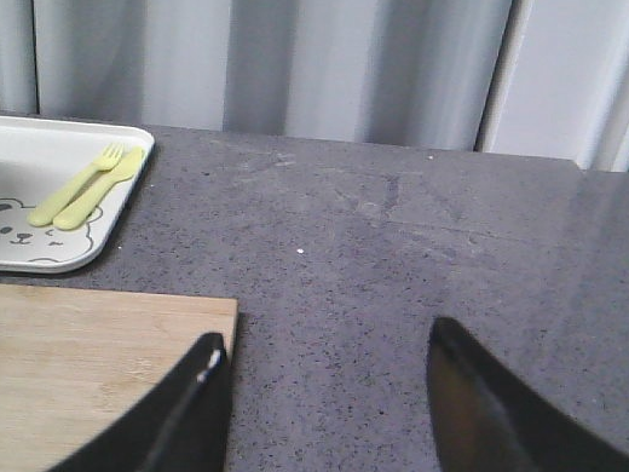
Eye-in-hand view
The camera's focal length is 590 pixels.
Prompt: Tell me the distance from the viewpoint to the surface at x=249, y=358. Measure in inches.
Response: 16.4 inches

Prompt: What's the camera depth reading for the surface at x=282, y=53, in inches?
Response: 27.5 inches

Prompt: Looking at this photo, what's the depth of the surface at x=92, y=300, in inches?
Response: 16.8 inches

